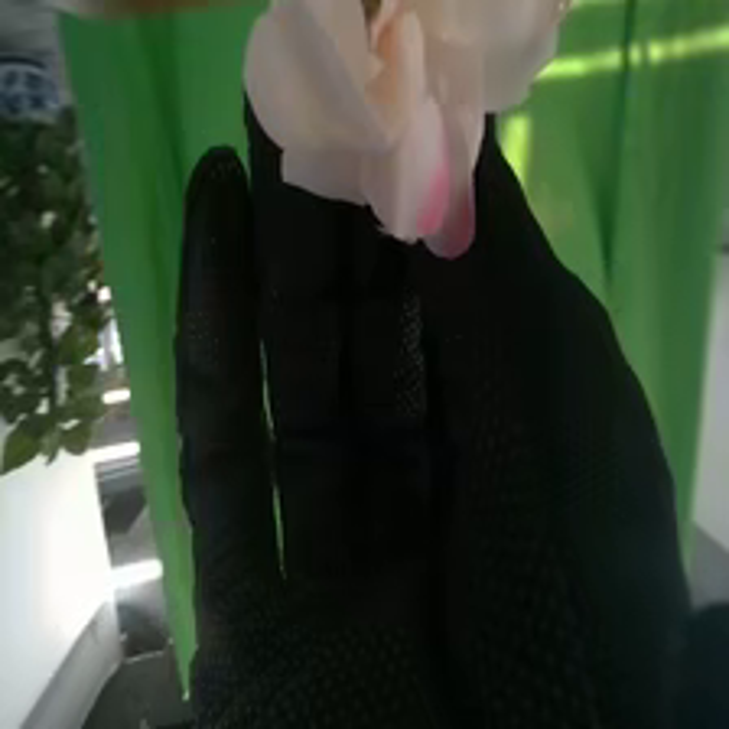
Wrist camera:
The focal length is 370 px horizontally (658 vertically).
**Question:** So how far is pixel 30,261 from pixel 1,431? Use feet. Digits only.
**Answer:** 2.0

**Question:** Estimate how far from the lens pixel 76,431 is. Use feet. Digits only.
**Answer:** 8.1

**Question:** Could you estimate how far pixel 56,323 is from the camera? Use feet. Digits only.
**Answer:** 7.8

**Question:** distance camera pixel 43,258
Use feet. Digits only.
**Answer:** 7.4

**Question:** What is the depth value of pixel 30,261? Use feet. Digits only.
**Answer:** 7.3

